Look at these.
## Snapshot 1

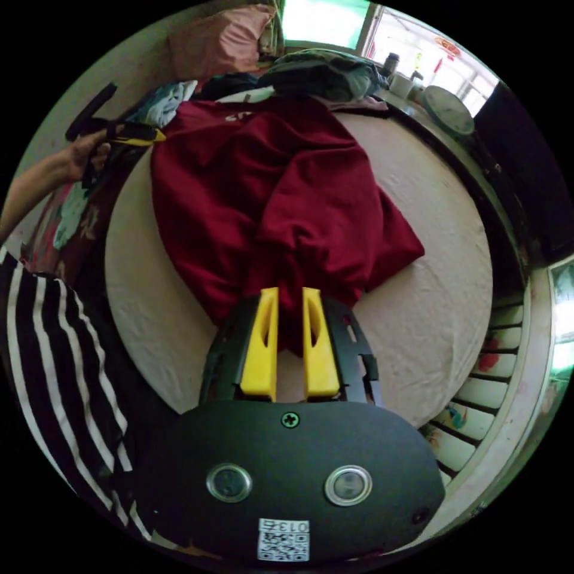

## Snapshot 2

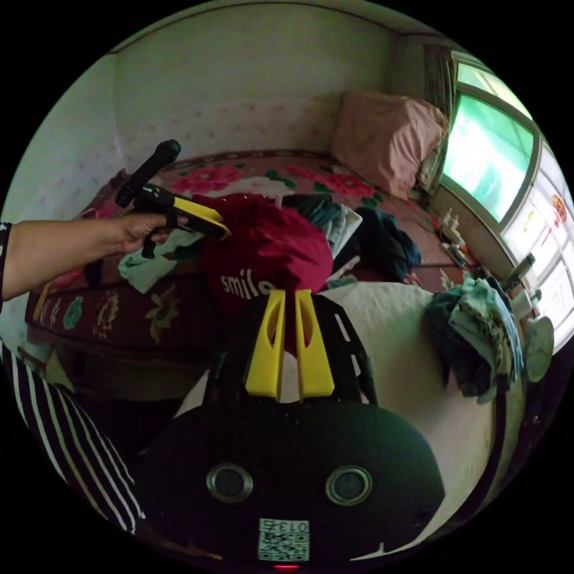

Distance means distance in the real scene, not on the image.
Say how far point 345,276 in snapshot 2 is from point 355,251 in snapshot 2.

10.1 cm

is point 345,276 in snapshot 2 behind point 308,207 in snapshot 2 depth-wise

yes

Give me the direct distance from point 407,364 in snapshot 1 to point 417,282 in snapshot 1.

13.5 cm

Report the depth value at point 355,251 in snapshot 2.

54.7 cm

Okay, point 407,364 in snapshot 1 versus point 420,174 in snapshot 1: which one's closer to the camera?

point 407,364 in snapshot 1

